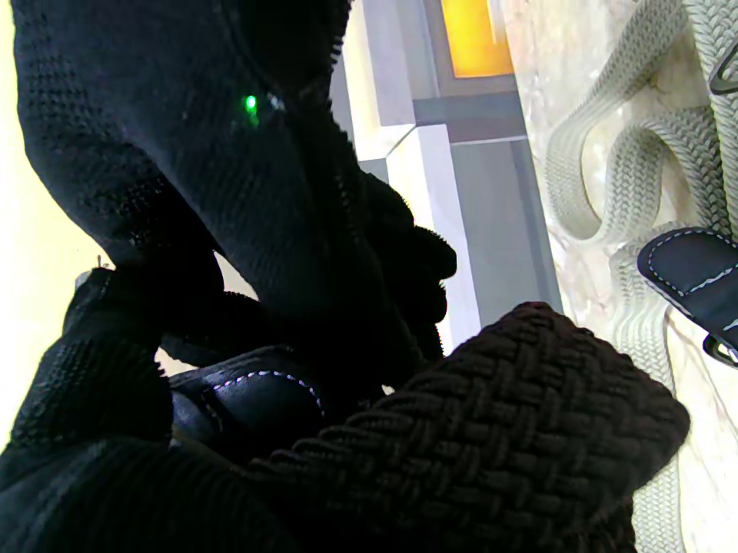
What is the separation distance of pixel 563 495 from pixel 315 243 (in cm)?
6.1

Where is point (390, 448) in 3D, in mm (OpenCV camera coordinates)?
(4, 32, 77)

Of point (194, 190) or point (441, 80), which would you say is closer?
point (194, 190)

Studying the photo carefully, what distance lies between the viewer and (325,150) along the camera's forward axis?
60 millimetres

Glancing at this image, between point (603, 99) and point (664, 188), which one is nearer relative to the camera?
point (664, 188)

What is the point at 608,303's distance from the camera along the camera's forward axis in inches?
14.33

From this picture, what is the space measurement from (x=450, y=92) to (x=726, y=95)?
31.6 cm

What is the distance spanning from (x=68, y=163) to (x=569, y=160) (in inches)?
14.50

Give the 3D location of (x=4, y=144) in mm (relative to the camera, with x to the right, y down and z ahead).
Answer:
(-392, -143, 412)

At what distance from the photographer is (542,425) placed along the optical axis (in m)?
0.080

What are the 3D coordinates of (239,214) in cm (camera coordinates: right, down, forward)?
(-2.0, -0.9, 6.2)

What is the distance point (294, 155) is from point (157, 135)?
21mm

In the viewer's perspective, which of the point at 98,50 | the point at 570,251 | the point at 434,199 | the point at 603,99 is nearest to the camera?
the point at 98,50

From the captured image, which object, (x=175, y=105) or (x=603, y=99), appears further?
(x=603, y=99)

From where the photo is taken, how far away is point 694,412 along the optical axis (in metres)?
0.279

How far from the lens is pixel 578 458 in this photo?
0.254ft

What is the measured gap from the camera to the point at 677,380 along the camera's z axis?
0.291m

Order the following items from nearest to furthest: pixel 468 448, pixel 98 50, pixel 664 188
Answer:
pixel 98 50 < pixel 468 448 < pixel 664 188

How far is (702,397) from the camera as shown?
0.272m

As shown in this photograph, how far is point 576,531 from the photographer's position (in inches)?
2.93

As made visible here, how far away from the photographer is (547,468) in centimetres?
7.6

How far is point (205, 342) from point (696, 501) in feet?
1.098

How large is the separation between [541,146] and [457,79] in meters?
0.117
